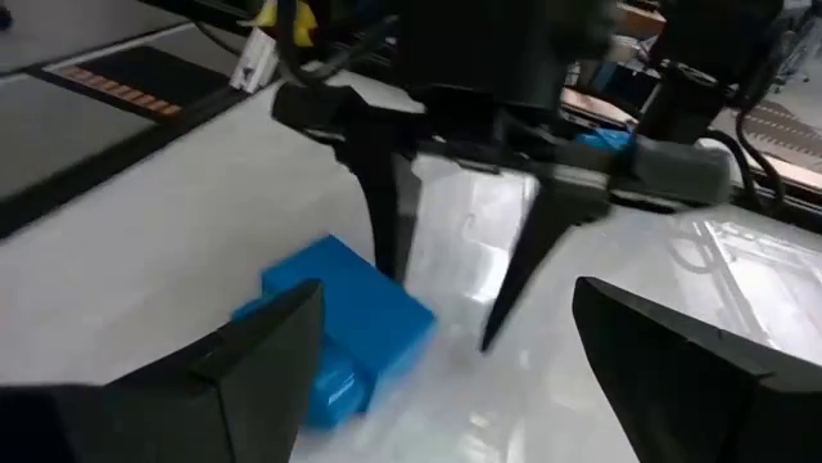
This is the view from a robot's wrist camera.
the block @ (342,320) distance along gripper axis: 1.3 inches
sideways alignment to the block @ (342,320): left: 1.3 inches
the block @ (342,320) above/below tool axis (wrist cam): down: 1.0 inches
